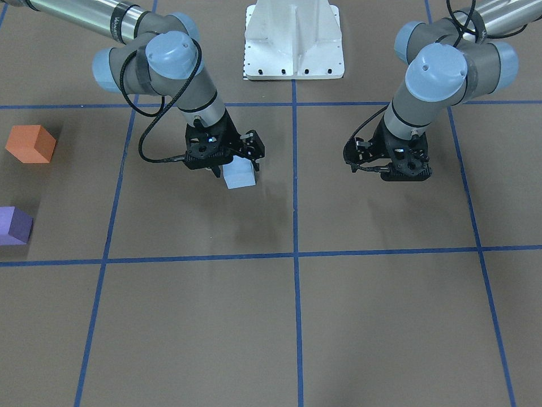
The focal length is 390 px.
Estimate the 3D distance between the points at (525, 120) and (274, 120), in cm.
64.8
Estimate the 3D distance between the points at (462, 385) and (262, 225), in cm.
51.0
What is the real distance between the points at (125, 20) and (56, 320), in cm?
58.4
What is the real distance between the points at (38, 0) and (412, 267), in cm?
88.9
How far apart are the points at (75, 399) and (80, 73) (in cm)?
77.8
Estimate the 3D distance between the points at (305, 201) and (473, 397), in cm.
51.4
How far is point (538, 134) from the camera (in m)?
0.997
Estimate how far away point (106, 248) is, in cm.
82.0
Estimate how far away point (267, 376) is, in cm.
73.3
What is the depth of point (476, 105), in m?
1.022
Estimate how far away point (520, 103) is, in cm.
102.6
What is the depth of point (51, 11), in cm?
73.6
